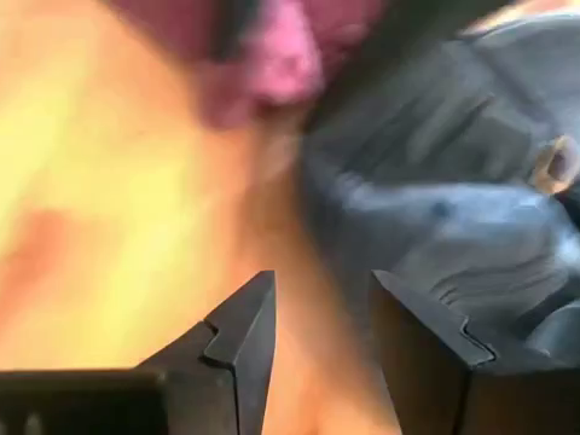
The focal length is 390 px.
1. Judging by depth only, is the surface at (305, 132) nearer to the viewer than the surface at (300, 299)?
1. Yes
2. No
2.
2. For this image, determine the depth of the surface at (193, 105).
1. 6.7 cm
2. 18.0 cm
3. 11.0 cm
2.
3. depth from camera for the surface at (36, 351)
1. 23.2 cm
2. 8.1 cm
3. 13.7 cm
3.
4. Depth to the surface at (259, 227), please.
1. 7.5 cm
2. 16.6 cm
2.
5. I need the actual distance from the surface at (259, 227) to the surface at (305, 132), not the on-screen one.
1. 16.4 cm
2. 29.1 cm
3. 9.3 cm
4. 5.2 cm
4.
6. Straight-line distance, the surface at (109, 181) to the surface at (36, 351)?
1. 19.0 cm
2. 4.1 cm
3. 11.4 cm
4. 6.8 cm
4.
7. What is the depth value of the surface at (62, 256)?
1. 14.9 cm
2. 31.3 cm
1.
